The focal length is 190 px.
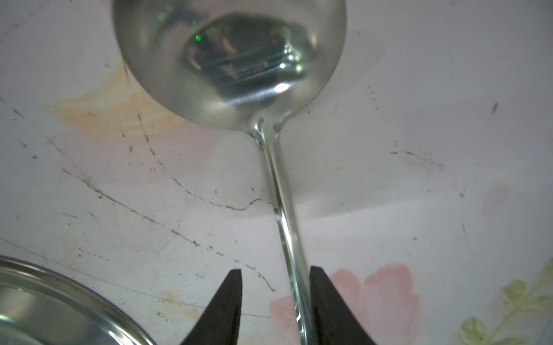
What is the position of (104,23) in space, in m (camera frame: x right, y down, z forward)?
(-0.083, -0.067, 0.095)

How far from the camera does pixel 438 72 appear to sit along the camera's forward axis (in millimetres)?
94

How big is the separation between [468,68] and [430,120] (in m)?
0.03

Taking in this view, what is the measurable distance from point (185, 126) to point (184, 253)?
8.1cm

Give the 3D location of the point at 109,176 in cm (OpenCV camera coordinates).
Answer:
(-10.1, 0.4, 11.8)

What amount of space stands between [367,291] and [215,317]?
11.5 cm

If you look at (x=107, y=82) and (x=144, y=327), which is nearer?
(x=107, y=82)

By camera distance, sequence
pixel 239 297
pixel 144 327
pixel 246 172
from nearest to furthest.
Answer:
1. pixel 239 297
2. pixel 246 172
3. pixel 144 327

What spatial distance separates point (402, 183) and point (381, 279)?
0.07m

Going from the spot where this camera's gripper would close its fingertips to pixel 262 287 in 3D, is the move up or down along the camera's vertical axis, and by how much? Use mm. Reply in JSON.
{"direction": "down", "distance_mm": 28}

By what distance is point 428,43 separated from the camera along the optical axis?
91 mm

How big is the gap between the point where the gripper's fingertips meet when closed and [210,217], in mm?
54

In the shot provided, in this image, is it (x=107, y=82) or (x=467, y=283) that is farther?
(x=467, y=283)

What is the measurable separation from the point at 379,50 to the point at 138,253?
18.5 cm

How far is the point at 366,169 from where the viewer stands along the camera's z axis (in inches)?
4.32

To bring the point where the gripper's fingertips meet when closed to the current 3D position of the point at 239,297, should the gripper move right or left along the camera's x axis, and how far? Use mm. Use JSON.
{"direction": "left", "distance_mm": 17}

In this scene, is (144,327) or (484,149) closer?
(484,149)

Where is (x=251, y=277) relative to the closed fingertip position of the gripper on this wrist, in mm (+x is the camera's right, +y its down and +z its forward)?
(-16, 21, 40)

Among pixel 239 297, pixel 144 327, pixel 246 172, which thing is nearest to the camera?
pixel 239 297

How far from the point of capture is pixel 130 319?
0.501 ft

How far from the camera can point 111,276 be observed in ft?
0.46

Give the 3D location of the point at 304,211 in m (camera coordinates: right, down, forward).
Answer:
(0.019, 0.025, 0.119)

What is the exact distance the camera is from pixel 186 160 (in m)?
0.11

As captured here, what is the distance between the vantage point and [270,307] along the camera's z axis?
0.14 metres

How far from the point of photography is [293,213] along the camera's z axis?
119 millimetres

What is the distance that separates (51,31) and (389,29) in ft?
0.55

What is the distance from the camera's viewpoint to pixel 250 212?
0.12 m
